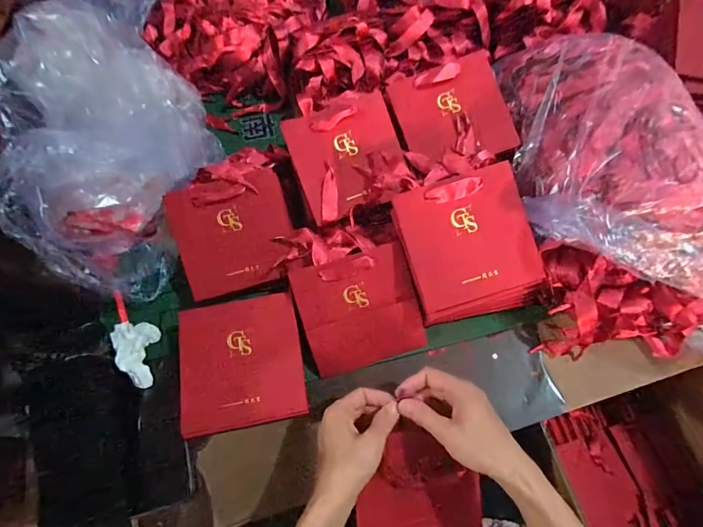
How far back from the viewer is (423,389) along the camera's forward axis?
416mm

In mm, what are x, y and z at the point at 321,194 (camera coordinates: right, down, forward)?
(-39, -89, 488)

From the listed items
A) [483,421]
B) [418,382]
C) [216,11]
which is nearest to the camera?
[483,421]

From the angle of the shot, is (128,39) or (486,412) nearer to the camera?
(486,412)

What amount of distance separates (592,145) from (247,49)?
53.0cm

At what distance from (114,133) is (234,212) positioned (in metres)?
0.176

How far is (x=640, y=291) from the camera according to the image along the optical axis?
41.1cm

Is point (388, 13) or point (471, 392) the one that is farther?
point (388, 13)

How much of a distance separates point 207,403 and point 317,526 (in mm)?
178

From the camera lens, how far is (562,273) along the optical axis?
17.00 inches

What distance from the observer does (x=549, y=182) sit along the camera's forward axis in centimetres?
46.0

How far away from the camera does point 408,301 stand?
1.519ft

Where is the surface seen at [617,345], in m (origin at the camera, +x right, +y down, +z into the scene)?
(0.323, 0.099, 0.461)

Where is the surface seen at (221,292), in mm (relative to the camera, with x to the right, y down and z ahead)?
(-165, 37, 482)

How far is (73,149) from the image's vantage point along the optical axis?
0.457 metres

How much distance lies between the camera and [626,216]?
0.373 meters

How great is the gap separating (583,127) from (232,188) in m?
0.426

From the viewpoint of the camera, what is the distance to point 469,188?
0.430m

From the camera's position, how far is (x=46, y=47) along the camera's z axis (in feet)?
1.470

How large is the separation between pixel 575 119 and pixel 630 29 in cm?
28.8

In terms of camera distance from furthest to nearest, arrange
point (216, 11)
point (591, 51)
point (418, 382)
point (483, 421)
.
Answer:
point (216, 11), point (591, 51), point (418, 382), point (483, 421)

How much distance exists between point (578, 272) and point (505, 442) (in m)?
0.201

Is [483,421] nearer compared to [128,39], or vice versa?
[483,421]
